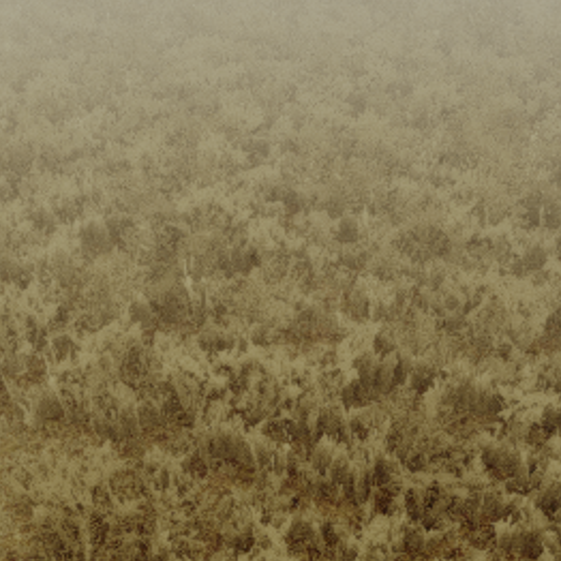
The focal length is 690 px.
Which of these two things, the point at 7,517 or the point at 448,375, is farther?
the point at 448,375

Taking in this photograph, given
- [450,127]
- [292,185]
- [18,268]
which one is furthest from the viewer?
[450,127]

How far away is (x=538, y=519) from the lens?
3.97 meters

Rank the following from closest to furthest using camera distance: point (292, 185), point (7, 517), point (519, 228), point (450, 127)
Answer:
point (7, 517) → point (519, 228) → point (292, 185) → point (450, 127)

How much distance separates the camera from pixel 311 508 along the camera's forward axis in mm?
3965

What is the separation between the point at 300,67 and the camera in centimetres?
1076

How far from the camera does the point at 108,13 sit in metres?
11.9

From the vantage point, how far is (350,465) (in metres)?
4.23

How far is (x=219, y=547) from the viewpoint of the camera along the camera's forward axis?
158 inches

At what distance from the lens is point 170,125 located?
24.4 ft

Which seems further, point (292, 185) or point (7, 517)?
point (292, 185)

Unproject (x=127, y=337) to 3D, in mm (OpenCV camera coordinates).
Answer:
(-1015, 362, 4601)

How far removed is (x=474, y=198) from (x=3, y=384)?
451 cm

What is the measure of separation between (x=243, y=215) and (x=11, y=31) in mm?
7039

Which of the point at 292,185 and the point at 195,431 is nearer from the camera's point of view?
the point at 195,431

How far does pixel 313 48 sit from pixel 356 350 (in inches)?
302

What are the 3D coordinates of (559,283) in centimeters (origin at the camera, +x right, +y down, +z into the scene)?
(250, 1, 612)

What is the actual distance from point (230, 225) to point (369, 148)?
2.12 m

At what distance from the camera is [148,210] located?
20.5 feet

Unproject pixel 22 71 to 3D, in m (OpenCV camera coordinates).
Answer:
(-3.51, -2.87, 9.21)

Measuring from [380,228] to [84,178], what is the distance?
3.08m

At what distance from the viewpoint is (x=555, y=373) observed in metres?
5.06

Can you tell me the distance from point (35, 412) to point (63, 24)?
330 inches
